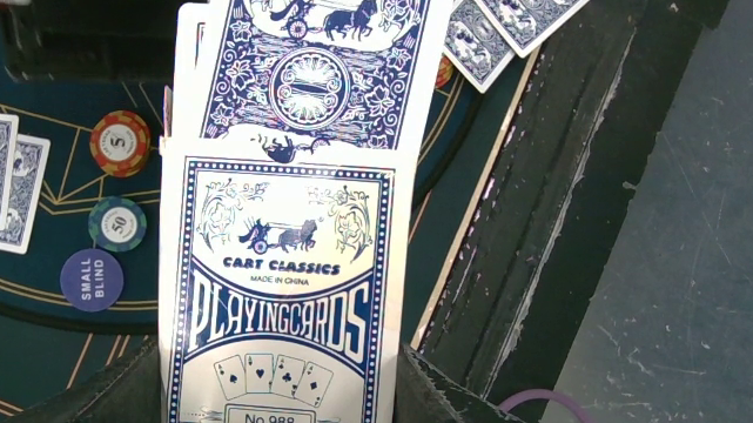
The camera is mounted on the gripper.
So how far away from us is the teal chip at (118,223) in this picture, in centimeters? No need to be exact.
approximately 37 centimeters
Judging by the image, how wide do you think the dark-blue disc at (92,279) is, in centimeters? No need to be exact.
approximately 5 centimeters
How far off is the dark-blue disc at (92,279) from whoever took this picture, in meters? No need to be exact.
approximately 0.38 meters
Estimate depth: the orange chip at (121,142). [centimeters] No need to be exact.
approximately 36 centimeters
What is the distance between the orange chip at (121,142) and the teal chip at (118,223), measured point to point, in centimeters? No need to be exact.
approximately 6 centimeters
